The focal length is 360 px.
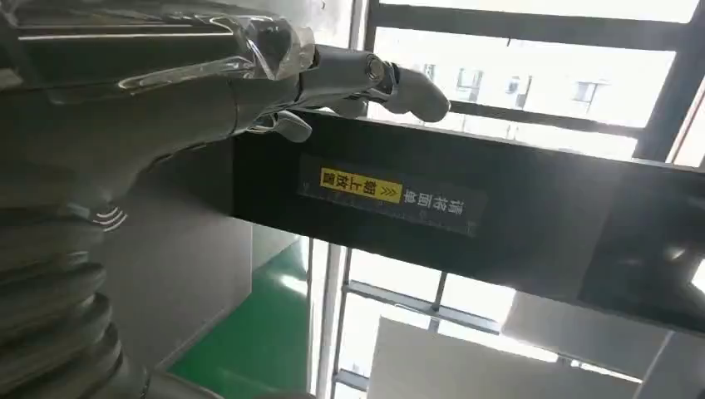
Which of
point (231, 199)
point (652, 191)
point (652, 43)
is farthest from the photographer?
point (652, 43)

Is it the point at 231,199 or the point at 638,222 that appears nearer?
the point at 638,222

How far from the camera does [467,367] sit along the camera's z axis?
93.31 inches

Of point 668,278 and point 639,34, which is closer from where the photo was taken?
point 668,278

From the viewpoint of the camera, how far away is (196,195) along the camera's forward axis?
1.307 ft

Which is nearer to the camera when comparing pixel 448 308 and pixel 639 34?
pixel 639 34

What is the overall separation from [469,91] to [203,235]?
218.3 centimetres

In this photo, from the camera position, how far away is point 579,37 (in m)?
1.828

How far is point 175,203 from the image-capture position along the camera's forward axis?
367mm

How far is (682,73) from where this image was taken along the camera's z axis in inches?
67.18

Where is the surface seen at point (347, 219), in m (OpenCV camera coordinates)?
(-0.013, 0.021, 0.414)

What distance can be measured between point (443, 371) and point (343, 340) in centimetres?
86.4

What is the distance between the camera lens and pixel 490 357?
2.296 m

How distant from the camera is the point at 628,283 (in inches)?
13.26

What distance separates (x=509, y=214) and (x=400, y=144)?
13.0 centimetres

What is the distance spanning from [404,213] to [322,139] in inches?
4.79

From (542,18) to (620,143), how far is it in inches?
32.25

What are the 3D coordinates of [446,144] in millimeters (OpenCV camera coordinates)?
(88, -57, 356)

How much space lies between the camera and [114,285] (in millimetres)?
309

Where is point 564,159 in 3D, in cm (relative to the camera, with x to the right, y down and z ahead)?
(19.1, -3.9, 32.7)

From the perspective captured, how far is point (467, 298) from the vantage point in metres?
2.639

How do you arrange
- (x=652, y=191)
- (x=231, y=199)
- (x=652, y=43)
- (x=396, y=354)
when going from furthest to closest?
(x=396, y=354), (x=652, y=43), (x=231, y=199), (x=652, y=191)

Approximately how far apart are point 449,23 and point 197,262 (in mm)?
2073
